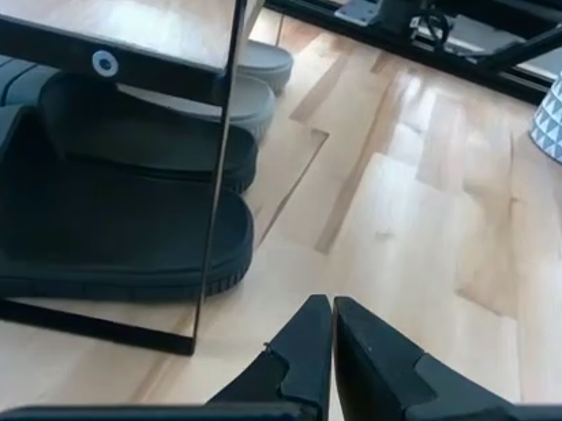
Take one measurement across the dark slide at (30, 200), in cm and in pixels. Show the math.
Actual size ~ 10.3 cm
Edges: (29, 295), (32, 108)
Size in pixels = sqrt((32 - 29)**2 + (295 - 108)**2) = 187 px
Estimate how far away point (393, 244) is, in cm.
34.4
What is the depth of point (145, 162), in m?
0.296
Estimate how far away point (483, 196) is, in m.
0.431
